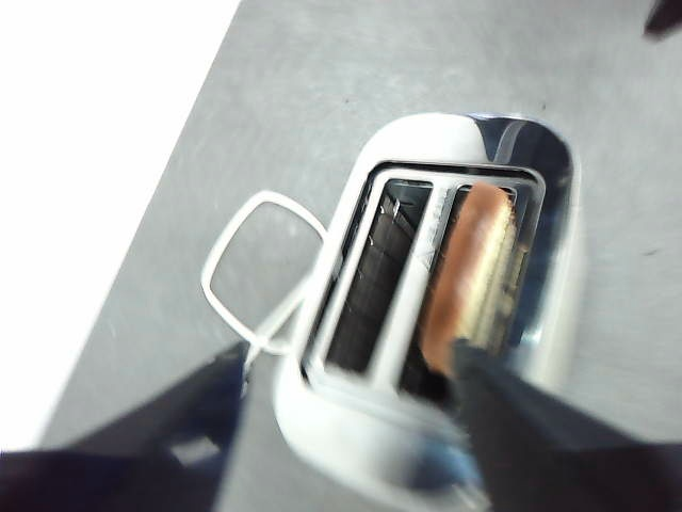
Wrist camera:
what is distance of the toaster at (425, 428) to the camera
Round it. about 8 cm
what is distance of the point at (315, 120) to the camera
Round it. about 64 cm
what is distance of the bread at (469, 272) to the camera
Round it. about 25 cm
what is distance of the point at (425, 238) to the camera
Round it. about 31 cm
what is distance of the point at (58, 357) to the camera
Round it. about 67 cm
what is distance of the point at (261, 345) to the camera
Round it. about 55 cm
